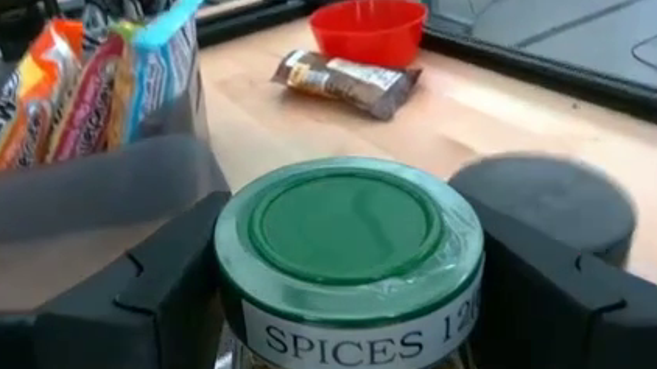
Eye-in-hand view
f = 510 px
left/right distance from the fingertips to the brown packet seen at (372, 87)
Use cm. -> right by 6.4 cm
How far is the brown packet seen at (372, 87) in front of your fingers, counting only the direction they point? Use cm. -> about 31.7 cm
How far is it from the fingertips to the spice jar seen at (349, 235)? Use cm. -> about 2.9 cm
Find the left/right offset of the red bowl seen at (349, 36) relative to the tips of the gripper. Use cm. -> right by 4.9 cm
gripper pushed 20 cm where it points... still short of the red bowl seen at (349, 36)? -> yep
